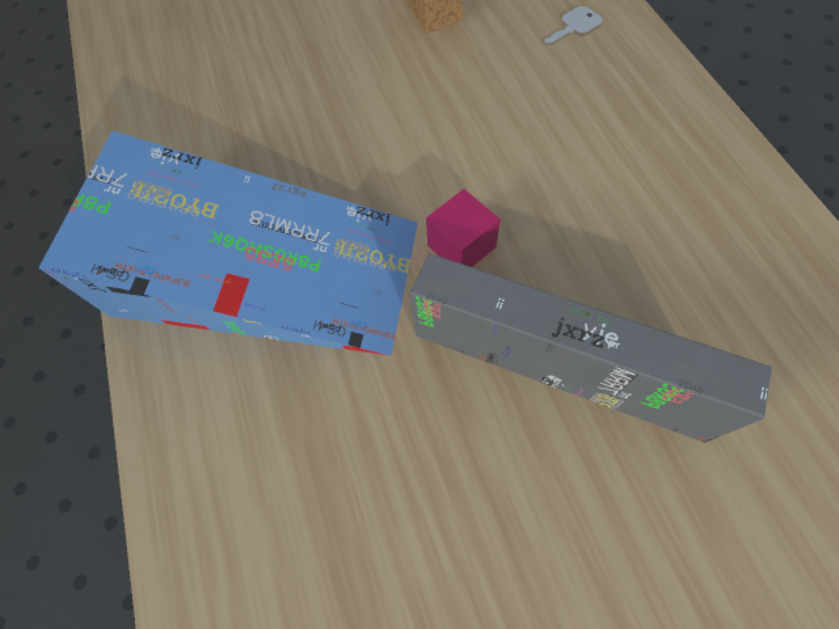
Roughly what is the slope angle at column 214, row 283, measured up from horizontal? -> 19 deg
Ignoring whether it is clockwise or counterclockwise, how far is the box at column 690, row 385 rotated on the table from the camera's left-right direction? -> 23 deg
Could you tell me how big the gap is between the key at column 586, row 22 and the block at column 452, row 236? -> 14.4 centimeters
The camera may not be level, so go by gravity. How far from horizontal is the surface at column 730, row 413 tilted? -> 89 deg
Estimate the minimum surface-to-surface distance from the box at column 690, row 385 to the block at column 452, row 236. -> 1.9 centimeters
